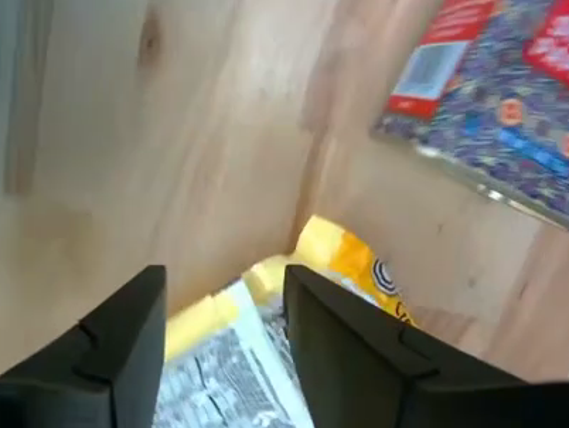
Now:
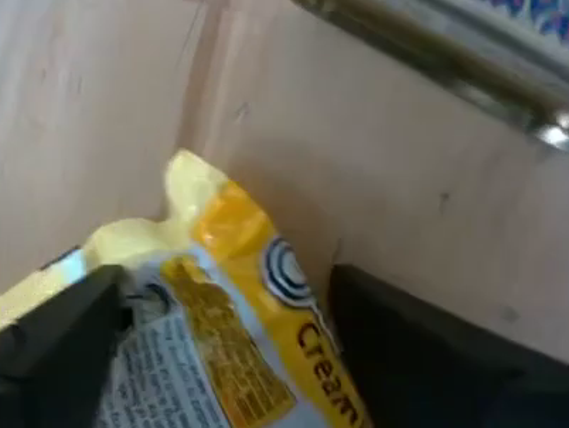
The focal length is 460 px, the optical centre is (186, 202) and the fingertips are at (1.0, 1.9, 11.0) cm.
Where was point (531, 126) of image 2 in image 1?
[482, 191]
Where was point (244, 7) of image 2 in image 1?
[336, 135]
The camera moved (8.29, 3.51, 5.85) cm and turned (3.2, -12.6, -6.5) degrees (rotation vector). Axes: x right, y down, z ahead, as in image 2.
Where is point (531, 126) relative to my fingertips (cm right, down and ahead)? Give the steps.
Match in image 1: (482, 191)
Lens distortion: small
Without the rotation = (482, 191) rotated by (-3.2, 12.6, 6.5) degrees = (650, 264)
Shift in y = 264 − 126 = 138 px
Pixels from centre = 264 − 202 = 62 px
Depth = (focal length × move down − pixels from centre × move ahead) / shift = (460 × 3.51 − 62 × 5.85) / 138 = (1614.6 − 362.7) / 138 = 1251.9 / 138 = 9.1 cm
Right of the camera = (x − centre x) × depth / focal length = (531 − 186) × 9.1 / 460 = 6.8 cm
Down from the camera = (y − centre y) × depth / focal length = (126 − 202) × 9.1 / 460 = -1.5 cm
From the fingertips = (right, down, depth) − fingertips = (6.8, -1.5, 9.1) − (1.0, 1.9, 11.0) = (5.8, -3.4, -1.9) cm
Between the fingers? no
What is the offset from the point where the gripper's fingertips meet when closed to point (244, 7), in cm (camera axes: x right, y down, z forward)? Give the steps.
Match in image 1: (336, 135)
Lens distortion: small
Without the rotation = (336, 135) rotated by (-3.2, 12.6, 6.5) degrees = (463, 181)
Shift in x = 463 − 244 = 219 px
Pixels from centre = 463 − 186 = 277 px
Depth = (focal length × move right − pixels from centre × move ahead) / shift = (460 × 8.29 − 277 × 5.85) / 219 = (3813.4 − 1620.45) / 219 = 2192.95 / 219 = 10.0 cm
Right of the camera = (x − centre x) × depth / focal length = (244 − 186) × 10.0 / 460 = 1.3 cm
Down from the camera = (y − centre y) × depth / focal length = (7 − 202) × 10.0 / 460 = -4.2 cm
From the fingertips = (right, down, depth) − fingertips = (1.3, -4.2, 10.0) − (1.0, 1.9, 11.0) = (0.3, -6.1, -1.0) cm
Between the fingers? no
